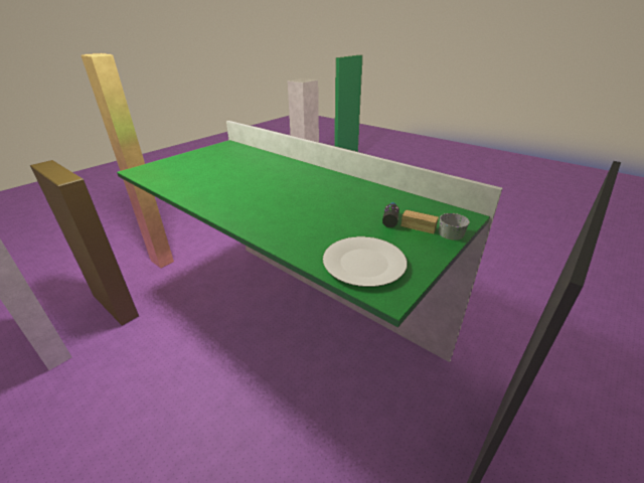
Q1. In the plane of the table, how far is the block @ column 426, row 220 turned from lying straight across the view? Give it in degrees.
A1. 28 degrees

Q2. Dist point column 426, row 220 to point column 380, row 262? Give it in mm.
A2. 276 millimeters

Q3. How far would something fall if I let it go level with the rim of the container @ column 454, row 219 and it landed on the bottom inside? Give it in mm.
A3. 50 millimeters

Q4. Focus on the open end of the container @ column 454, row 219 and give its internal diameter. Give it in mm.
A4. 98 millimeters

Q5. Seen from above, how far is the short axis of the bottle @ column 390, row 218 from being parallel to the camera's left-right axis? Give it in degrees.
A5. 15 degrees

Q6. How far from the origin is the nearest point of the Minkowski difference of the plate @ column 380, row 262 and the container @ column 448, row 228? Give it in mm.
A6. 206 millimeters

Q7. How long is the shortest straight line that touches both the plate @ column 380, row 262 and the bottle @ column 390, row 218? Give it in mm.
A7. 116 millimeters

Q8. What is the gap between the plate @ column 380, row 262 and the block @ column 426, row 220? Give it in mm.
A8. 156 millimeters

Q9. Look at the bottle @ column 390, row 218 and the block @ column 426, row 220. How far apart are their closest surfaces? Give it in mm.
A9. 14 millimeters

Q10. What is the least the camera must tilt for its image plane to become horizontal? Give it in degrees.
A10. 57 degrees

